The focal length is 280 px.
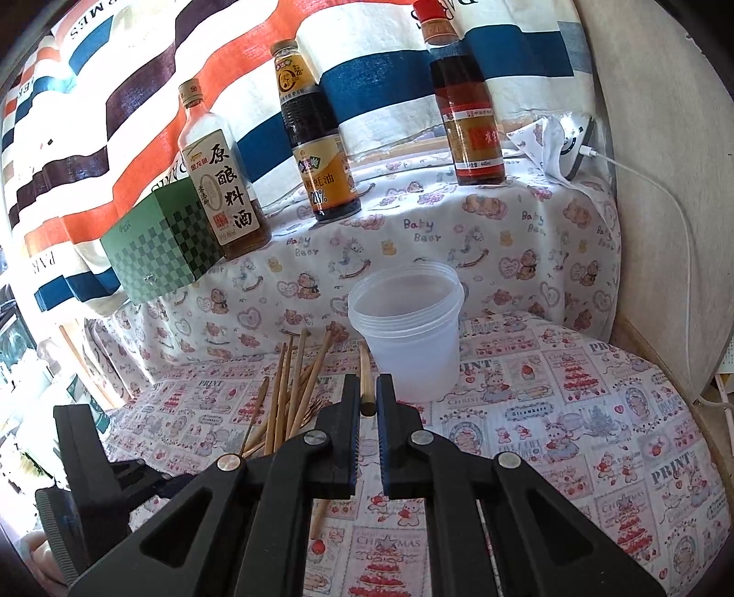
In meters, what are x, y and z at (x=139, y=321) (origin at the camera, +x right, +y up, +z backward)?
(-0.412, -0.022, -0.385)

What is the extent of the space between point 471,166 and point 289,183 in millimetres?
239

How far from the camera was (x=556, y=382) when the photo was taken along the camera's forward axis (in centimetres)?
21.5

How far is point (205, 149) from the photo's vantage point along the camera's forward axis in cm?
25.5

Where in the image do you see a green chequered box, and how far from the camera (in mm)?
(161,239), 279 mm

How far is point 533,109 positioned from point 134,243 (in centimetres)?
52.5

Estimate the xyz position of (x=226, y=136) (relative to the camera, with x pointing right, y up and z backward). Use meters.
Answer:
(-0.169, 0.208, -0.260)

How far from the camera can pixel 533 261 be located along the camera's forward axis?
0.949 ft

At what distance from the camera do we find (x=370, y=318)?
0.207 metres

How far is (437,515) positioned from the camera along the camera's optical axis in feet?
0.164

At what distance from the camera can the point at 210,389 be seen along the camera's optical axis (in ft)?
1.168

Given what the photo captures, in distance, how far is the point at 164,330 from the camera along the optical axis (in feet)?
1.291

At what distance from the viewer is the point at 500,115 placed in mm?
229

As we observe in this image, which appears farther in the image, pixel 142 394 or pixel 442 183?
pixel 142 394

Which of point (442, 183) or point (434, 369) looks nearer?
point (434, 369)

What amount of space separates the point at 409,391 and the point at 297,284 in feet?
0.596

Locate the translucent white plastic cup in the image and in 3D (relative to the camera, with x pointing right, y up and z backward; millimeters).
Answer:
(406, 331), at (28, -15, -199)

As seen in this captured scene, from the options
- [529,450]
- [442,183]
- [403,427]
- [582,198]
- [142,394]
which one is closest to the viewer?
[403,427]

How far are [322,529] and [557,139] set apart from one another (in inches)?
17.82
